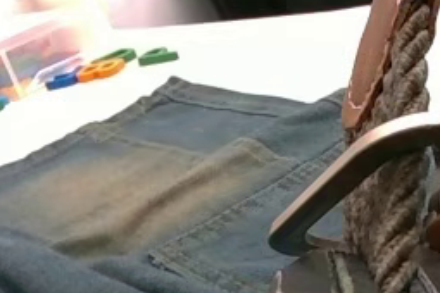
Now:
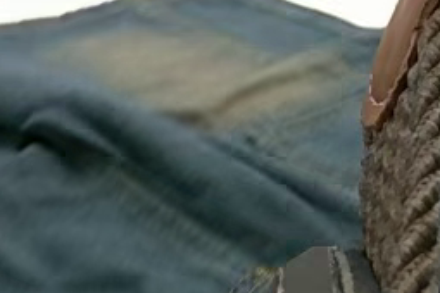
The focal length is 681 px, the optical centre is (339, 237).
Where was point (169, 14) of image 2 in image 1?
[122, 134]
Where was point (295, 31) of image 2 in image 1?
[235, 123]
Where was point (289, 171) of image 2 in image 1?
[175, 280]
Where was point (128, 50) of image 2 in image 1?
[70, 181]
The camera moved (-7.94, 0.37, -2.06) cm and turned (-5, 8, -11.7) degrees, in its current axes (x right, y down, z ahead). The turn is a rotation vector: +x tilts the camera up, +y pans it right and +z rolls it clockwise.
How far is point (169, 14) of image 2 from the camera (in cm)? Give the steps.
Match in image 1: (122, 134)
Lens distortion: small
With the camera's turn undone = (122, 134) rotated by (5, -8, 11.7) degrees = (41, 9)
Parallax in x = 41 - 169 = -128 px
Pixels from centre = 41 - 339 = -298 px
Depth = (focal length * move right - pixels from centre * move ahead) / parallax = (681 * (-7.94) - (-298) * (-2.06)) / (-128) = (-5407.14 - 613.88) / (-128) = -6021.02 / (-128) = 47.0 cm
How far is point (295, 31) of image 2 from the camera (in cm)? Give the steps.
Match in image 1: (235, 123)
Lens distortion: small
With the camera's turn undone = (235, 123) rotated by (5, -8, 11.7) degrees = (166, 27)
Parallax in x = 166 - 295 = -129 px
Pixels from centre = 166 - 339 = -173 px
Depth = (focal length * move right - pixels from centre * move ahead) / parallax = (681 * (-7.94) - (-173) * (-2.06)) / (-129) = (-5407.14 - 356.38) / (-129) = -5763.52 / (-129) = 44.7 cm
